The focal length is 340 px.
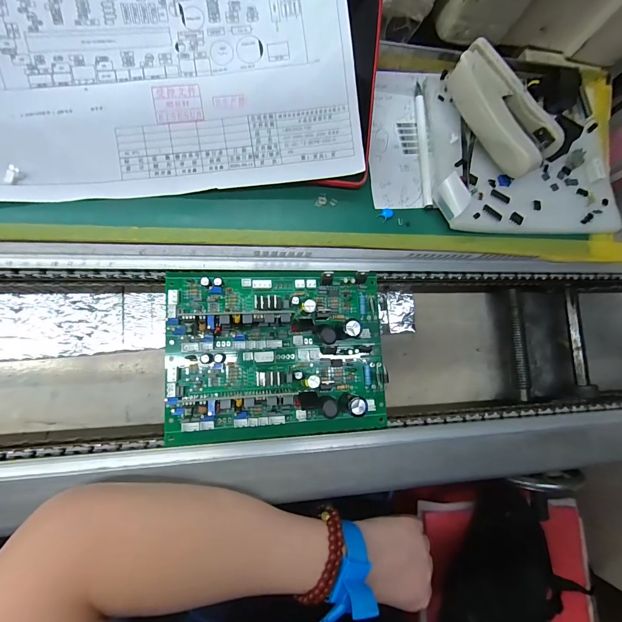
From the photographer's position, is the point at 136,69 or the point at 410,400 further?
the point at 410,400

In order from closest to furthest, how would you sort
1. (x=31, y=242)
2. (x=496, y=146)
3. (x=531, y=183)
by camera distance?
(x=31, y=242) → (x=496, y=146) → (x=531, y=183)

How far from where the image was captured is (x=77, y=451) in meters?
0.248

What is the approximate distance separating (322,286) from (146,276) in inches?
5.75

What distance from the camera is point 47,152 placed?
0.260 meters

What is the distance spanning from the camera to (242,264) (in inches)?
11.07

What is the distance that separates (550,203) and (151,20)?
0.380m

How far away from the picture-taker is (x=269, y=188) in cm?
28.2

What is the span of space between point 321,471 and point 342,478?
1.9 cm

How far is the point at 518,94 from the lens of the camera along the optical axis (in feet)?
0.956

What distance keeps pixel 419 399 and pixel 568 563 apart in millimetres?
488

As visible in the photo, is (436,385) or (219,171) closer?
(219,171)

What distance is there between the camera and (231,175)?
27.5cm

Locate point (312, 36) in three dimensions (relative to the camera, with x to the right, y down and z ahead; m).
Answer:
(0.001, -0.220, 0.269)

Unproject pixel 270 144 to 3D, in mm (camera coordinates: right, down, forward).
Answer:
(-34, -137, 277)

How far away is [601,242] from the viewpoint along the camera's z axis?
0.336 meters

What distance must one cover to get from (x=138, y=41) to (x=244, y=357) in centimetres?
26.2

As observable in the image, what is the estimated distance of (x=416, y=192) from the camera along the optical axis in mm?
311

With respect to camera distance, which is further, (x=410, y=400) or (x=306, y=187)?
(x=410, y=400)

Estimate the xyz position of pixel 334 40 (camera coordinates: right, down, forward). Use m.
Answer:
(0.019, -0.217, 0.268)

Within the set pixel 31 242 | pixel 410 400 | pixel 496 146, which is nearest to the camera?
pixel 31 242

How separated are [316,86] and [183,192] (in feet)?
0.456

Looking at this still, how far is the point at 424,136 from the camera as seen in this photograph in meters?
0.317
